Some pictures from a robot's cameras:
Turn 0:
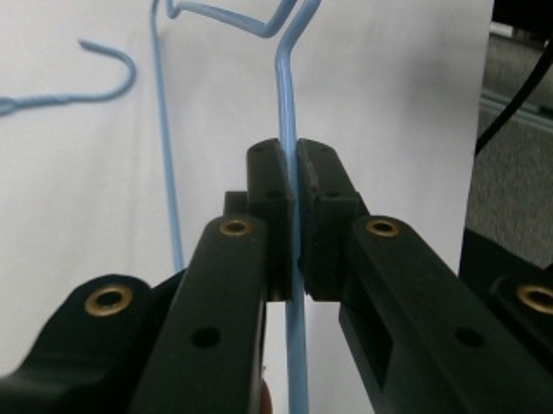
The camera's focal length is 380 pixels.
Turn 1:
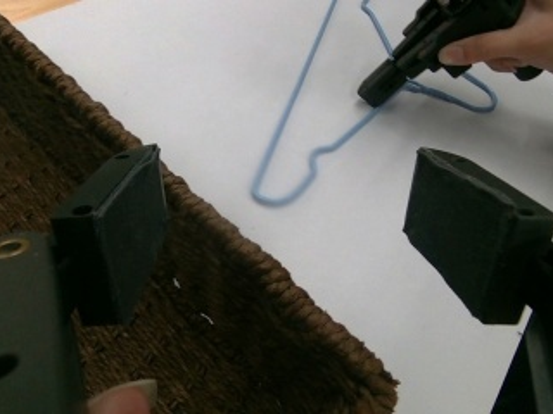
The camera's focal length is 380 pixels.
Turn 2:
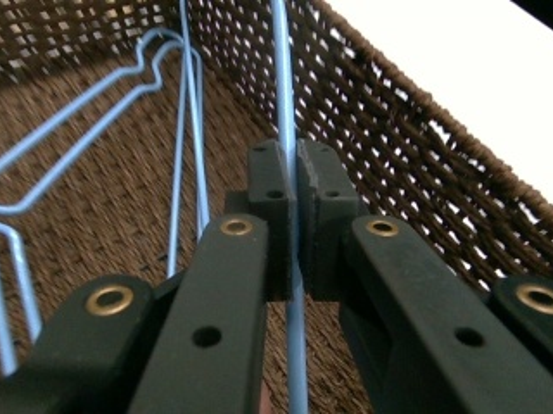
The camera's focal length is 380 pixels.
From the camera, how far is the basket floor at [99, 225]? Approximately 230 millimeters
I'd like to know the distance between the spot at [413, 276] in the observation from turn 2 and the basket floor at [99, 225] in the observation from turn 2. Approximately 211 millimeters
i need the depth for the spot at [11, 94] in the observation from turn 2 Approximately 262 millimeters
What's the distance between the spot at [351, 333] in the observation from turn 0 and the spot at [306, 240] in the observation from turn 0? Approximately 24 millimeters
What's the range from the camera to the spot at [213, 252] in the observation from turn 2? Approximately 72 millimeters
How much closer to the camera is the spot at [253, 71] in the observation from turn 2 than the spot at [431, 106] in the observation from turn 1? 95 millimeters
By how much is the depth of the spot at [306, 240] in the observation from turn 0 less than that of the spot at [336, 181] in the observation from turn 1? 209 millimeters
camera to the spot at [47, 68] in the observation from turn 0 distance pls Approximately 266 millimeters
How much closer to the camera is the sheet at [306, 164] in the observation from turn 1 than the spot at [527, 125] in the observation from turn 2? 106 millimeters
